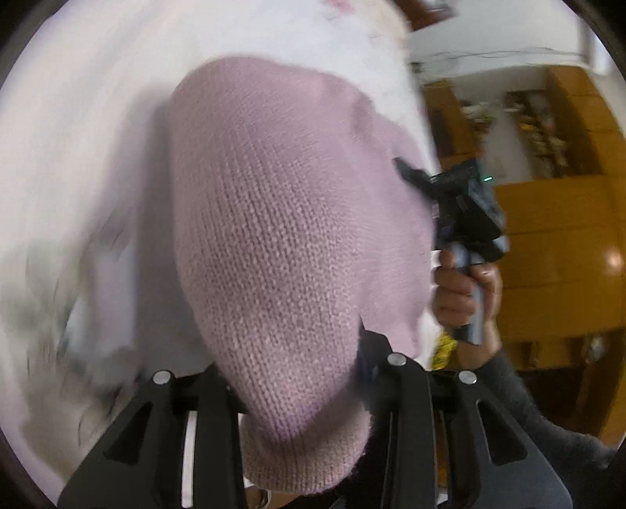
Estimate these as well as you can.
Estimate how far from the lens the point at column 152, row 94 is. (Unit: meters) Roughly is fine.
0.11 m

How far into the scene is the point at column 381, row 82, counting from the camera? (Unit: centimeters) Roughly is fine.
49 cm

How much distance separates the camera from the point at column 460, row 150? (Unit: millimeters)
1555 mm

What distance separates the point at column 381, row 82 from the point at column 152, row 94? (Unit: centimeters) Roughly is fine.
59 cm

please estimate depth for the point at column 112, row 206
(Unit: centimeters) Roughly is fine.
9 cm

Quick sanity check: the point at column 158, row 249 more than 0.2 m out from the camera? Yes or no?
No

